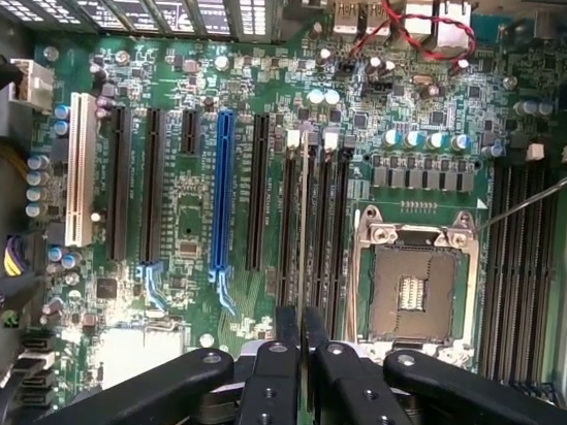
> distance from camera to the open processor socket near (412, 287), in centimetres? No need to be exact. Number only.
25
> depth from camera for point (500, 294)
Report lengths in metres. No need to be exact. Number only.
0.25
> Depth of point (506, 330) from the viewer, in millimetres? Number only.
249
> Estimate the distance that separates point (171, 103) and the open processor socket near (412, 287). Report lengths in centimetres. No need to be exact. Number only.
18
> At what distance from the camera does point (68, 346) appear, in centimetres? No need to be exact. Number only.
24
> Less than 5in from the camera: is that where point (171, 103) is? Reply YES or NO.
NO
